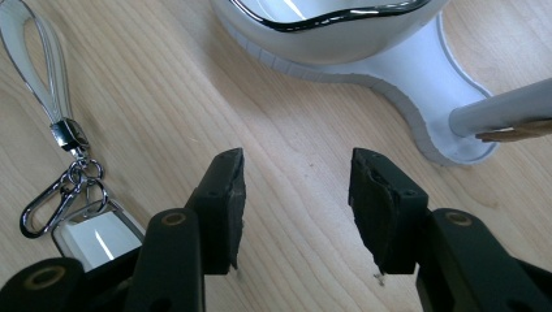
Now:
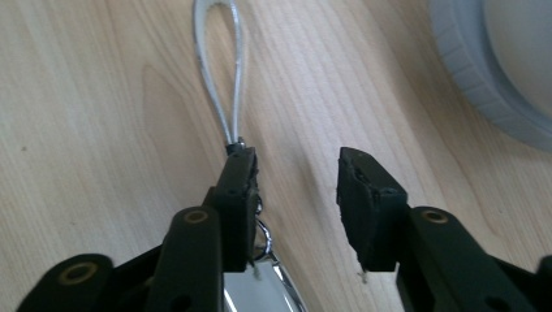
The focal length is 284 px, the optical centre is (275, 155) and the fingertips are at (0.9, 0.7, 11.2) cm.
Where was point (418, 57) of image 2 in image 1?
[207, 32]
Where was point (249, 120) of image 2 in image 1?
[79, 105]
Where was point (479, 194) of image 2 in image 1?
[278, 124]
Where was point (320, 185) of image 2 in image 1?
[150, 145]
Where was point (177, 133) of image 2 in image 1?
[17, 128]
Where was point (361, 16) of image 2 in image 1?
[155, 8]
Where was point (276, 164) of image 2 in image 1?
[110, 135]
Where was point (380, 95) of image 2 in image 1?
[184, 65]
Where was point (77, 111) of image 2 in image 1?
out of view
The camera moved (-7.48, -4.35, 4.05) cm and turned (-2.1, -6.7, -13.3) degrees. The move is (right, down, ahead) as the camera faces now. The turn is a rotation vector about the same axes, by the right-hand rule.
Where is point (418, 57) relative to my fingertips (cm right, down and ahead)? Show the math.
Same point in image 1: (207, 32)
Lens distortion: small
Without the rotation = (207, 32) rotated by (2.1, 6.7, 13.3) degrees = (271, 13)
Disparity in x = 271 − 418 = -147 px
Pixels from centre = 271 − 275 = -4 px
Depth = (focal length × move right − pixels from centre × move ahead) ÷ disparity = (284 × (-7.48) − (-4) × 4.05) ÷ (-147) = (-2124.32 − (-16.2)) ÷ (-147) = -2108.12 ÷ (-147) = 14.3 cm
Right of the camera = (x − centre x) × depth ÷ focal length = (418 − 275) × 14.3 ÷ 284 = 7.2 cm
Down from the camera = (y − centre y) × depth ÷ focal length = (57 − 155) × 14.3 ÷ 284 = -4.9 cm
Offset = (right, down, depth) − fingertips = (7.2, -4.9, 14.3) − (0.9, 0.7, 11.2) = (6.3, -5.6, 3.1) cm
Between the fingers? no
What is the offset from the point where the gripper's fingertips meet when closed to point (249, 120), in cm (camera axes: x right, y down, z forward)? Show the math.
Same point in image 1: (79, 105)
Lens distortion: small
Without the rotation = (79, 105) rotated by (2.1, 6.7, 13.3) degrees = (139, 60)
Disparity in x = 139 − 249 = -110 px
Pixels from centre = 139 − 275 = -136 px
Depth = (focal length × move right − pixels from centre × move ahead) ÷ disparity = (284 × (-7.48) − (-136) × 4.05) ÷ (-110) = (-2124.32 − (-550.8)) ÷ (-110) = -1573.52 ÷ (-110) = 14.3 cm
Right of the camera = (x − centre x) × depth ÷ focal length = (249 − 275) × 14.3 ÷ 284 = -1.3 cm
Down from the camera = (y − centre y) × depth ÷ focal length = (120 − 155) × 14.3 ÷ 284 = -1.8 cm
Offset = (right, down, depth) − fingertips = (-1.3, -1.8, 14.3) − (0.9, 0.7, 11.2) = (-2.2, -2.5, 3.1) cm
Between the fingers? no
